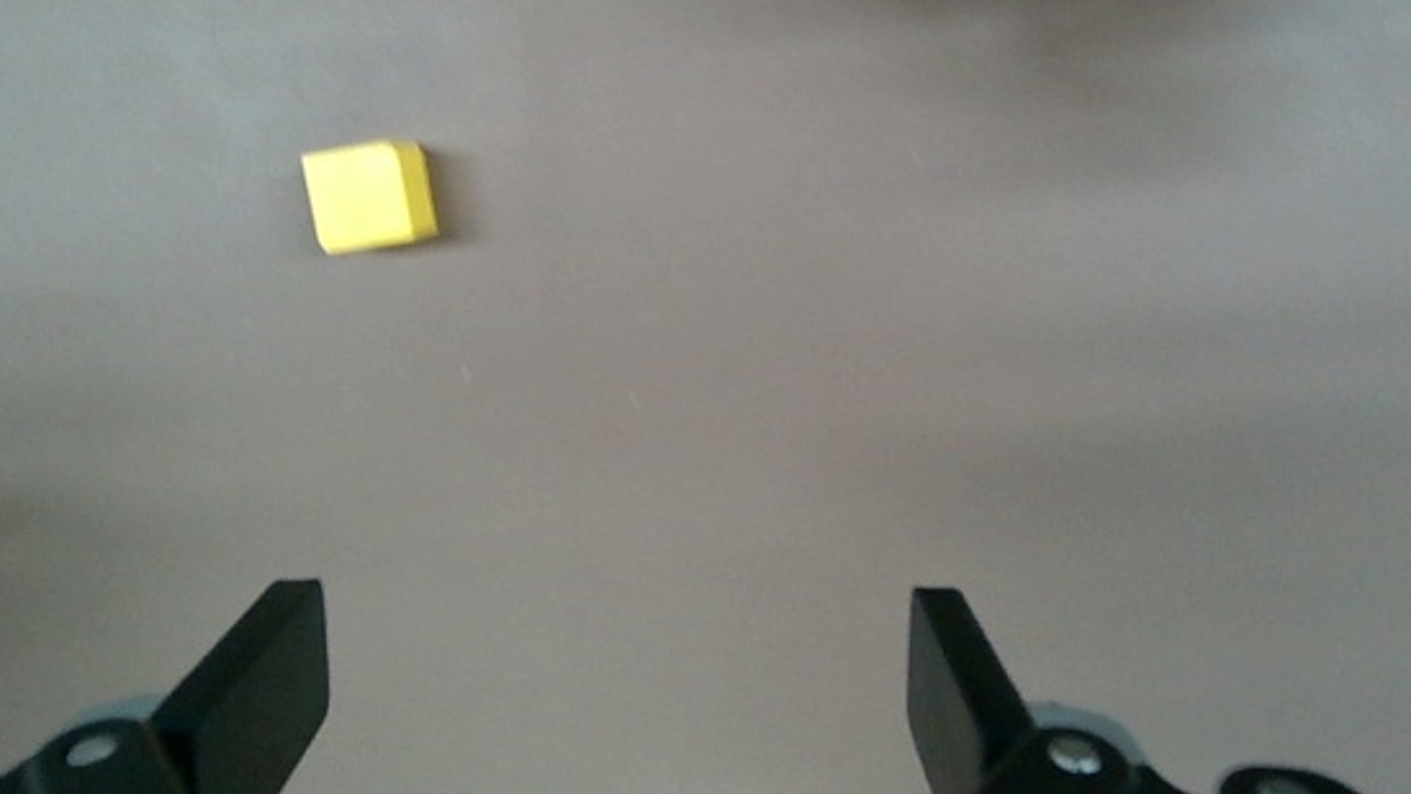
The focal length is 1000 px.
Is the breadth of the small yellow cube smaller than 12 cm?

yes

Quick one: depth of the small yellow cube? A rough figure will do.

51 cm

